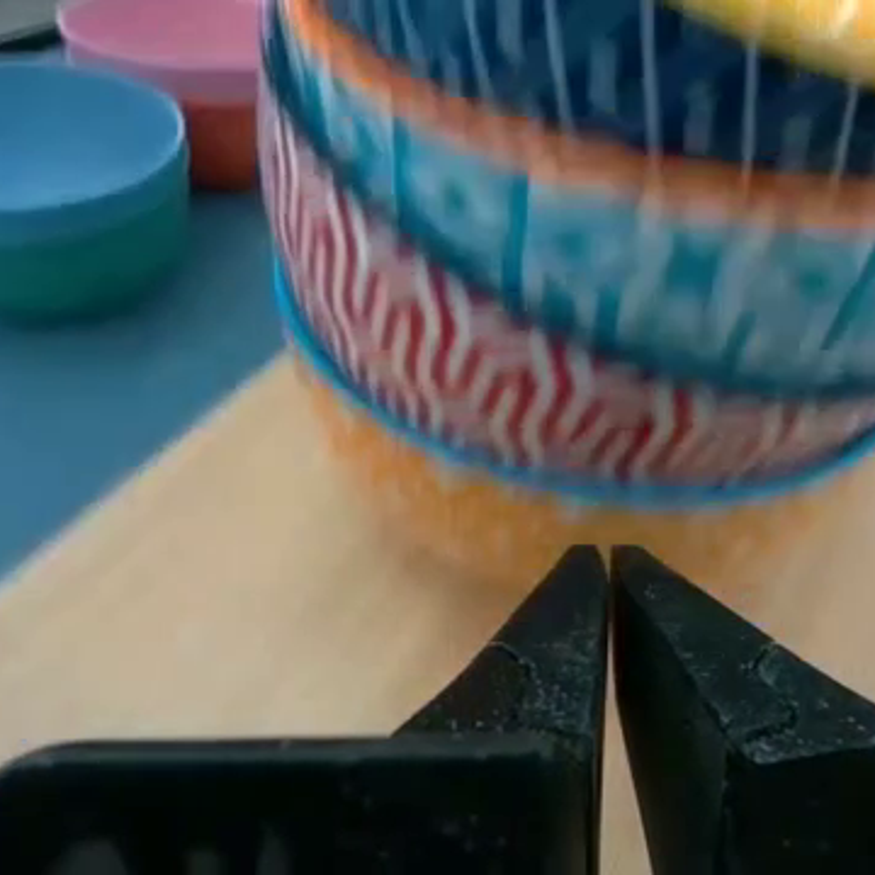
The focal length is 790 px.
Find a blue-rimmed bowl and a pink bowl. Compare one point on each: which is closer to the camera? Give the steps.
Blue-rimmed bowl: at (10, 159), depth: about 42.8 cm
Pink bowl: at (497, 387), depth: about 10.3 cm
Compare the depths: 10.3 < 42.8
Closer to the camera: pink bowl
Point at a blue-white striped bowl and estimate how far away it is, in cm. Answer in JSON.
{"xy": [611, 69], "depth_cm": 7.1}
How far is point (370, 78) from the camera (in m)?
0.081
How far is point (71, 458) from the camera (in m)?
0.357
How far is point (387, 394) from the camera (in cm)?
11.4
